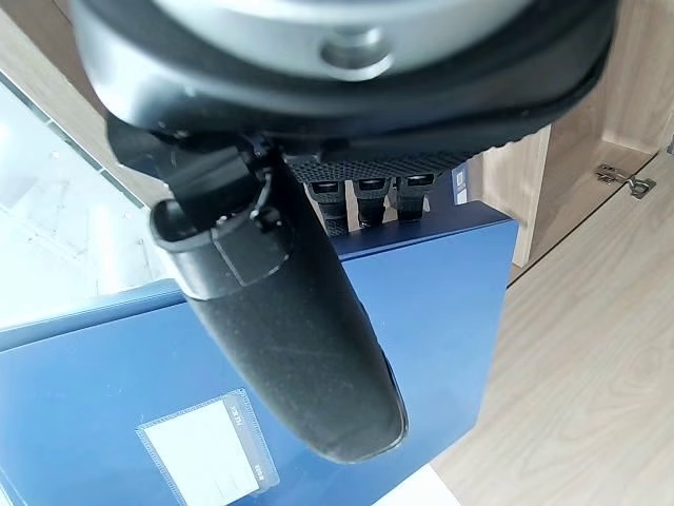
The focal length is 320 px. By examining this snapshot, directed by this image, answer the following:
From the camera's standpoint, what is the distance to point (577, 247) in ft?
1.893

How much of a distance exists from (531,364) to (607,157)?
1.514 feet

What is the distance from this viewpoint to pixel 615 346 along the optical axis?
1.643 feet

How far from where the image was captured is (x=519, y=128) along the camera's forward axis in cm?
6.1

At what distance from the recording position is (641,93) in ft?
1.923

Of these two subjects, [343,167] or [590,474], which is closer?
[343,167]

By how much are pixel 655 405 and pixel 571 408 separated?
0.114 meters

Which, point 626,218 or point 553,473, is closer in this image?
point 553,473

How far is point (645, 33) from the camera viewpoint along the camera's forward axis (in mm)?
526

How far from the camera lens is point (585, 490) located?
43.8 cm

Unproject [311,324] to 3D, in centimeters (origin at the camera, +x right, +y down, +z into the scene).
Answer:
(-0.5, 1.3, 6.6)

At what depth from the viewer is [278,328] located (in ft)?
0.211

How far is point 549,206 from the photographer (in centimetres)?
63.0

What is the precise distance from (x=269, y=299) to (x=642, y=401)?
2.119 ft

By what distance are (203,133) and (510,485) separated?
0.595m

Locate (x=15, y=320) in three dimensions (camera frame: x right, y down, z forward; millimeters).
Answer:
(-108, 20, 109)

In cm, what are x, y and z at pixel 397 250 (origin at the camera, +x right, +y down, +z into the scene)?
(2.9, -0.6, 14.6)

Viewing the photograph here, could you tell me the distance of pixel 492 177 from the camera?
517mm

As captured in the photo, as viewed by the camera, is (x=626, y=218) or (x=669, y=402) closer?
(x=669, y=402)

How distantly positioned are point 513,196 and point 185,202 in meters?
0.547

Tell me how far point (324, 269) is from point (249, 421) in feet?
0.375

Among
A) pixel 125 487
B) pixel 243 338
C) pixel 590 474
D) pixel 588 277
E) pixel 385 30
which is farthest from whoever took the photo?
pixel 588 277

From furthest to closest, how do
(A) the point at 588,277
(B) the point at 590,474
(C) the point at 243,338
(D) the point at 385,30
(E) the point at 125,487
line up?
(A) the point at 588,277 > (B) the point at 590,474 > (E) the point at 125,487 > (C) the point at 243,338 > (D) the point at 385,30
